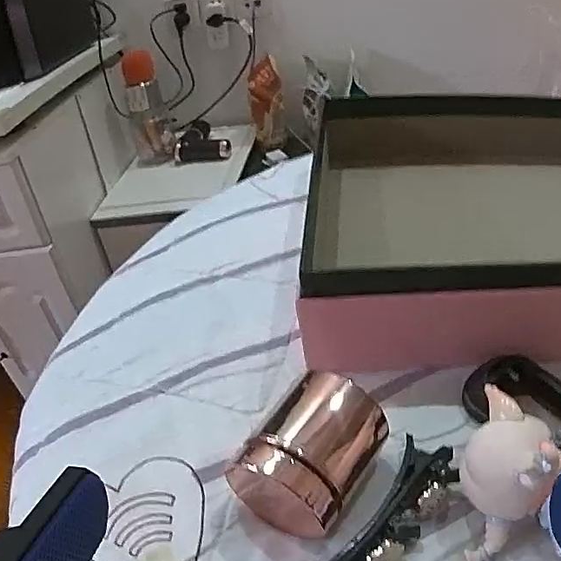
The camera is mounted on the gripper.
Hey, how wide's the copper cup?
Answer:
40 millimetres
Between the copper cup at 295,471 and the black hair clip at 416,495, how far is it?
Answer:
50 millimetres
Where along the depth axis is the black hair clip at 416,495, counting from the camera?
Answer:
194 millimetres
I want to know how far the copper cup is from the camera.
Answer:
180 millimetres
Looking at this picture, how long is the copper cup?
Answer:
62 millimetres
